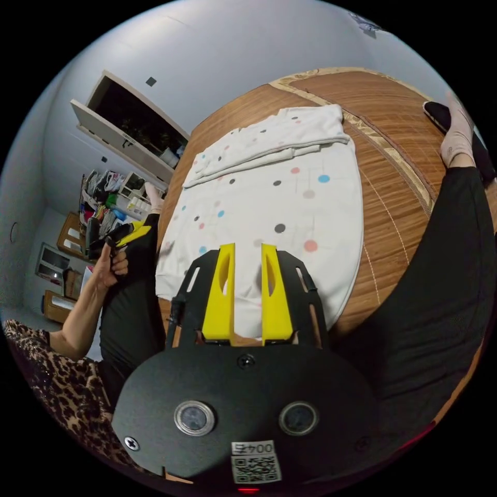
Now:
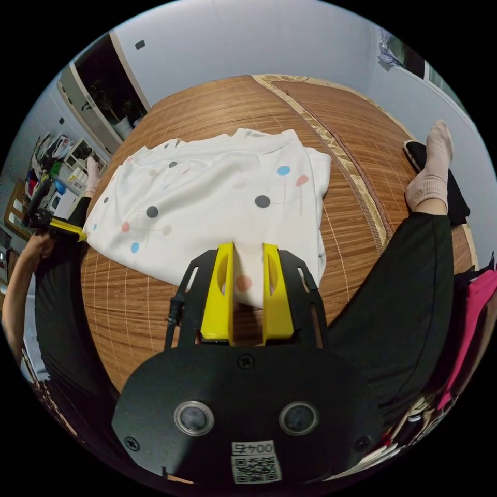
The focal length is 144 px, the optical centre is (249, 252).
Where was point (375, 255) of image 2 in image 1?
[423, 214]
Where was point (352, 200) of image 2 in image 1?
[391, 170]
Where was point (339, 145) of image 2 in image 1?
[367, 125]
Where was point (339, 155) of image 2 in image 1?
[370, 133]
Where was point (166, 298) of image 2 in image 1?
hidden
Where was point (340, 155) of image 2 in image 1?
[371, 133]
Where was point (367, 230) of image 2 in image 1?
[410, 193]
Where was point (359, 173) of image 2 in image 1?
[391, 145]
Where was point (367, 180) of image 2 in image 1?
[401, 150]
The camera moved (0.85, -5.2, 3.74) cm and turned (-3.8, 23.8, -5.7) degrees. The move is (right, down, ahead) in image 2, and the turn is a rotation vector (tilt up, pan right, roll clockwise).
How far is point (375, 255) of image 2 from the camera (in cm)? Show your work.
Match in image 1: (423, 214)
Lens distortion: too large to triangulate
Depth by eye: about 18.7 cm
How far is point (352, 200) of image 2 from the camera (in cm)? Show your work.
Match in image 1: (391, 170)
Lens distortion: too large to triangulate
Depth by eye: about 21.6 cm
